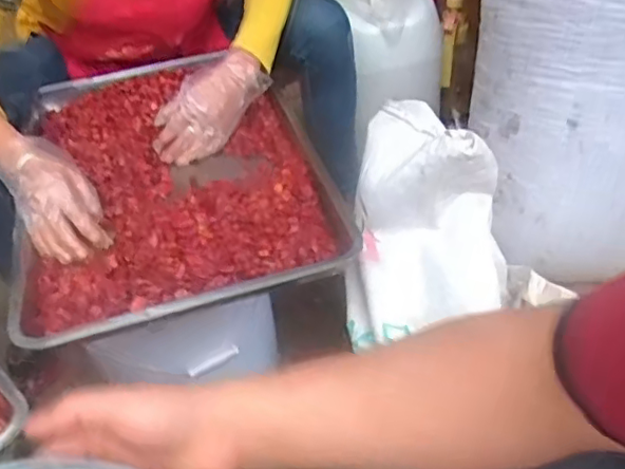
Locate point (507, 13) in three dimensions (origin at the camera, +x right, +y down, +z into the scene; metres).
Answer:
(0.313, -0.355, 1.007)

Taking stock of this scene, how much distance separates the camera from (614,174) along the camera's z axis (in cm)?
107.8

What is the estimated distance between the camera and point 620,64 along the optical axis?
3.179 feet

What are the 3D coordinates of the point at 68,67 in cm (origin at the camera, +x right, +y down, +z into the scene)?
(-42.8, -29.4, 114.5)

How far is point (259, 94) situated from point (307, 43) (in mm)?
143

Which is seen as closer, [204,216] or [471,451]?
[471,451]

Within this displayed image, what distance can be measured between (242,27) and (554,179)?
0.59 metres

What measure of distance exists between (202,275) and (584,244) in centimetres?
74.5

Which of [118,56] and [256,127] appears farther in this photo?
[118,56]

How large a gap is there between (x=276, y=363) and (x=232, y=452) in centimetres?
64.3

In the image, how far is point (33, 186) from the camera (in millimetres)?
788

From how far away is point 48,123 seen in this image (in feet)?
3.43

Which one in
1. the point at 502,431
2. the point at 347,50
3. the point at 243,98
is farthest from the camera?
the point at 347,50

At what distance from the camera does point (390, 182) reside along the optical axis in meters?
0.90

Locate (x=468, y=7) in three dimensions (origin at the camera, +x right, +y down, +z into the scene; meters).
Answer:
(0.321, -0.467, 1.297)

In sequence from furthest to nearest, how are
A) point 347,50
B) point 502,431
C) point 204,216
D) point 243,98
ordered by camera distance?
point 347,50 > point 243,98 > point 204,216 > point 502,431

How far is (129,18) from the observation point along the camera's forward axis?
1.07 meters

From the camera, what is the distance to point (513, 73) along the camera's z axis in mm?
1035

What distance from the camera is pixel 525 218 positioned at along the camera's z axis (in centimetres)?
111.9

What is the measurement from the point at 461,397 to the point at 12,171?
65.4cm

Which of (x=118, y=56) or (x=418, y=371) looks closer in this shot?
(x=418, y=371)

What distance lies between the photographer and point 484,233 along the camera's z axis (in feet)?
3.26

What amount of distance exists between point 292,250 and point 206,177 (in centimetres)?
21.8
